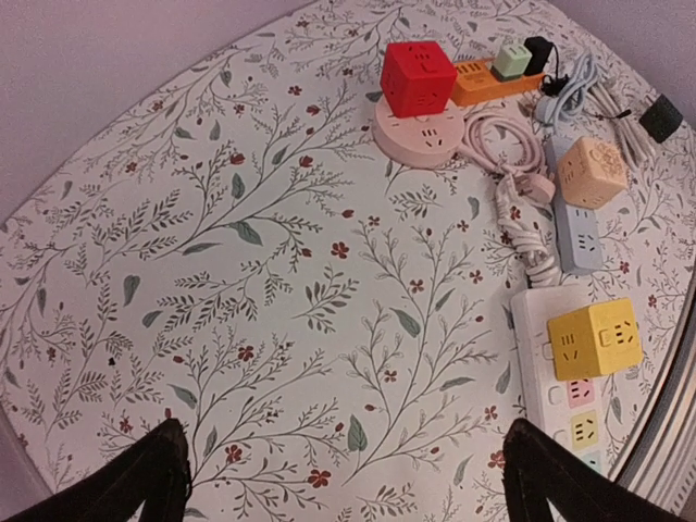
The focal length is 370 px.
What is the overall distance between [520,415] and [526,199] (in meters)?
0.23

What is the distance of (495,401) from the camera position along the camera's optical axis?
30.7 cm

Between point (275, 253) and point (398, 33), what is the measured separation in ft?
1.23

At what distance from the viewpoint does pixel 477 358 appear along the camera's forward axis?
0.32 m

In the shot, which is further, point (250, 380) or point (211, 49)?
point (211, 49)

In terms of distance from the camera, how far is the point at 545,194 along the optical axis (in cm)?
35.5

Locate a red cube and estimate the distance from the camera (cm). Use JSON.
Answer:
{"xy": [419, 76], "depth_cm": 32.1}

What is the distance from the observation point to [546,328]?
303 mm

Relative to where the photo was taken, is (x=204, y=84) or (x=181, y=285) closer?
(x=181, y=285)

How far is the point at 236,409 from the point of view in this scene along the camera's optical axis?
29.1 cm

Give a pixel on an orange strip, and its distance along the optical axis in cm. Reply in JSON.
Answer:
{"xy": [489, 82], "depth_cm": 40.7}

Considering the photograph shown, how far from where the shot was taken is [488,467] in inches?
11.21

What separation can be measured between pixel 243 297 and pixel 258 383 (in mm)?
78

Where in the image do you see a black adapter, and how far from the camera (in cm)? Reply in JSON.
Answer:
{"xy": [538, 49], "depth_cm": 38.0}

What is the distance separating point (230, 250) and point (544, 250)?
12.05 inches

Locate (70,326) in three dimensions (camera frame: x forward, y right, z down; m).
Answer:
(0.299, -0.277, 0.072)

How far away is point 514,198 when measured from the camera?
36.3 centimetres

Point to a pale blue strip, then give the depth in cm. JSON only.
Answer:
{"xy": [576, 233], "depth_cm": 34.4}

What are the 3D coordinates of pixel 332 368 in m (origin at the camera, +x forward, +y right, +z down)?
(0.310, -0.011, 0.097)

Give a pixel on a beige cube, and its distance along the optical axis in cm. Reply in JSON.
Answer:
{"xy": [593, 170], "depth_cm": 30.4}

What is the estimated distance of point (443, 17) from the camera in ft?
1.64

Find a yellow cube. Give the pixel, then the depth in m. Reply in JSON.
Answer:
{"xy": [593, 340], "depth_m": 0.242}

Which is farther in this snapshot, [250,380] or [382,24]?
[382,24]
